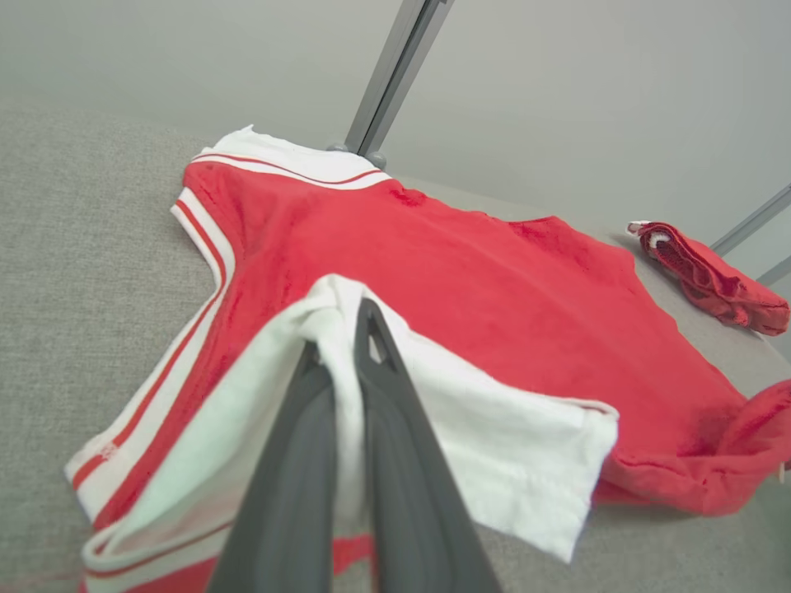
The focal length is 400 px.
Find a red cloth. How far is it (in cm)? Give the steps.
Location: (742, 303)
Opposite edges: (628, 226), (783, 331)
Size in the image = sqrt((783 - 628)^2 + (331 - 226)^2) = 187 px
Real size: about 20.8 cm
Depth = focal length * real size / size in the image = 400 * 20.8 / 187 = 44.5 cm
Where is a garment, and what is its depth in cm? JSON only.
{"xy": [519, 293], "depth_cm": 29.0}
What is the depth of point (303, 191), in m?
0.250
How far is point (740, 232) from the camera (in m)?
1.097
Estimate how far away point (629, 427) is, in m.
0.243
